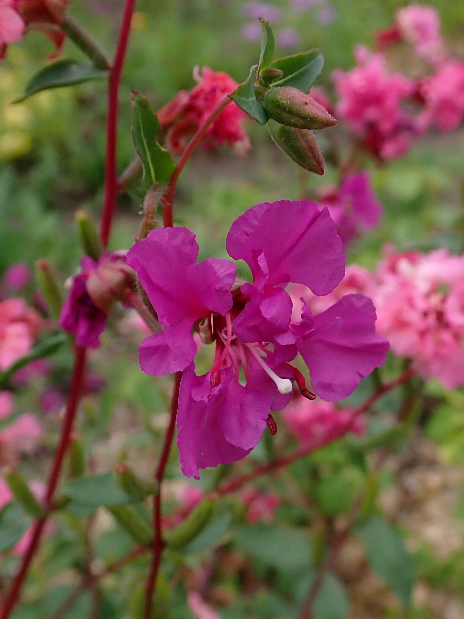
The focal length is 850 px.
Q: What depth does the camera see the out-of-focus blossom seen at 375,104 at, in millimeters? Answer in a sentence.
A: Relative to the camera, the out-of-focus blossom seen at 375,104 sits at a depth of 233 mm.
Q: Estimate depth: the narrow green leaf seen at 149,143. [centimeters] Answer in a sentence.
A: Seen from the camera, the narrow green leaf seen at 149,143 lies at a depth of 12.0 cm.
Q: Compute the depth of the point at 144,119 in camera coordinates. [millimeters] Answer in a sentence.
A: Relative to the camera, the point at 144,119 sits at a depth of 121 mm.
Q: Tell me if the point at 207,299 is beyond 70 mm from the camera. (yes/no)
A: Yes
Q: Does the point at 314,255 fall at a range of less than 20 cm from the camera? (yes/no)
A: Yes
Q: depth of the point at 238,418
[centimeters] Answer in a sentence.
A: The z-distance from the camera to the point at 238,418 is 11.1 cm.
